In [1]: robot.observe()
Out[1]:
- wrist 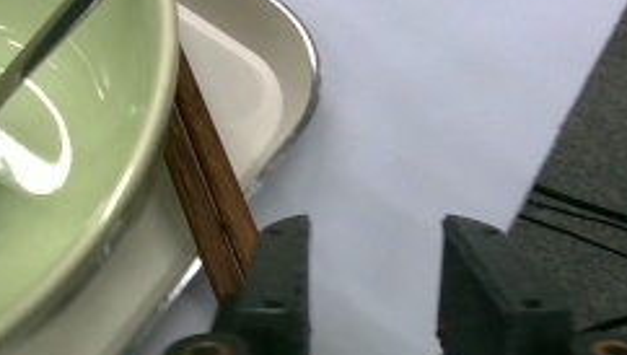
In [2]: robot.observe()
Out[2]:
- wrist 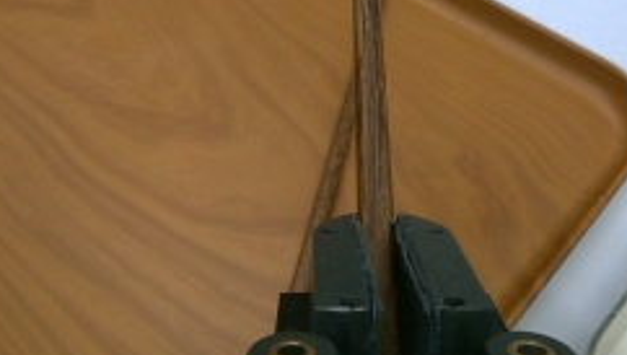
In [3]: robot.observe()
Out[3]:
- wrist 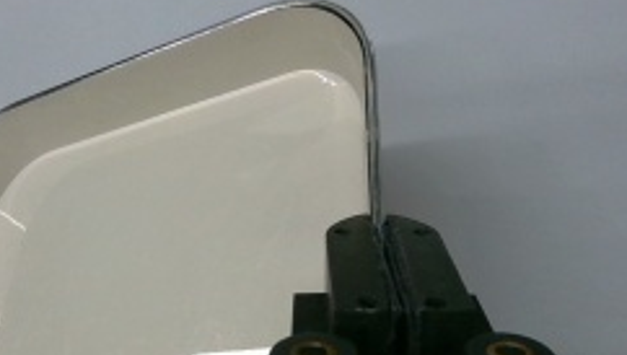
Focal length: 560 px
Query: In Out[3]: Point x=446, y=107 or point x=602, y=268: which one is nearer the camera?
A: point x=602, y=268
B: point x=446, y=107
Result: A
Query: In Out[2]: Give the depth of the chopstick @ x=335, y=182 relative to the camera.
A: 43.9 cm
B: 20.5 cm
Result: B
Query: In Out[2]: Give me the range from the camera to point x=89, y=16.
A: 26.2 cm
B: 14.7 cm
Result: A
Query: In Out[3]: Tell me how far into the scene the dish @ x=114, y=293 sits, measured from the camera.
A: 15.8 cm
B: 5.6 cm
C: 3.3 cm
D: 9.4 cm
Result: A
